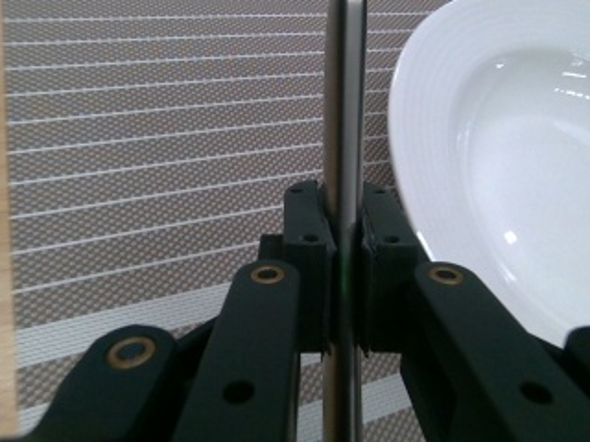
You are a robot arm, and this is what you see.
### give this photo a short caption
gripper holding a metal rod by a white dish

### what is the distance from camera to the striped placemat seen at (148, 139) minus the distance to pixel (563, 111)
-40 mm

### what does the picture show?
a black two-fingered gripper holds a slim shiny metal object over a grey-brown striped placemat, with a white dish to the right.

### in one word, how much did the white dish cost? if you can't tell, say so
unknown

